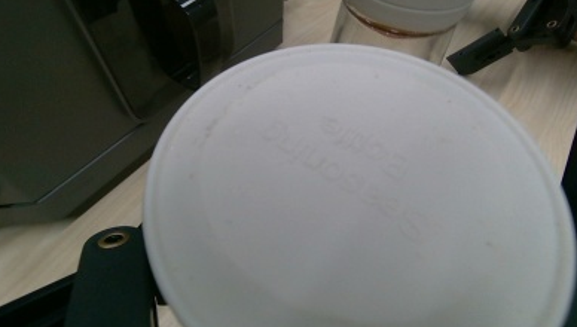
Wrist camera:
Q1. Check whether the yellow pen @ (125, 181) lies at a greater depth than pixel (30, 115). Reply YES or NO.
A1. This photo doesn't show any yellow pen.

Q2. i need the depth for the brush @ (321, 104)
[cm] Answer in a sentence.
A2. I can't see the brush here.

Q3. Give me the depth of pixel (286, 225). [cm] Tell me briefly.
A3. 6.6 centimeters from the camera.

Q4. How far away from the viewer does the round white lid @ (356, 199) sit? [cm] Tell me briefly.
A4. Somewhere near 7.0 centimeters.

